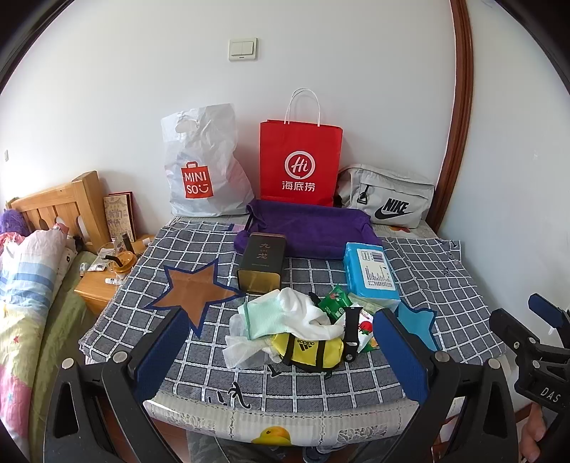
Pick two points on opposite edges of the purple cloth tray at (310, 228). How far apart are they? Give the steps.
Physical span ≈ 35.0 cm
Edges: (244, 226), (376, 235)
Span in the image = √((376 - 244)² + (235 - 226)²) = 132 px
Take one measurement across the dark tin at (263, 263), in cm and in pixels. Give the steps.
Physical span ≈ 7.7 cm
Edges: (240, 261), (282, 266)
Span in the image = √((282 - 240)² + (266 - 261)²) = 42 px
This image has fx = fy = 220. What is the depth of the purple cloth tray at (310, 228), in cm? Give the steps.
Distance from the camera = focal length × physical span / span in the image = 220 × 35.0 / 132 = 58.3 cm
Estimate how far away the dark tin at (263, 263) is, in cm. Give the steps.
Distance from the camera = focal length × physical span / span in the image = 220 × 7.7 / 42 = 40.3 cm
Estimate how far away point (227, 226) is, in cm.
59.1
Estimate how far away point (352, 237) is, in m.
0.582
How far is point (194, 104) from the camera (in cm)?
56.1
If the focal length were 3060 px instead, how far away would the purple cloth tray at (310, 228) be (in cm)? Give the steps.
Distance from the camera = focal length × physical span / span in the image = 3060 × 35.0 / 132 = 811.4 cm
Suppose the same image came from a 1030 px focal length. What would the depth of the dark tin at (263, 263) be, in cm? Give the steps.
Distance from the camera = focal length × physical span / span in the image = 1030 × 7.7 / 42 = 188.8 cm
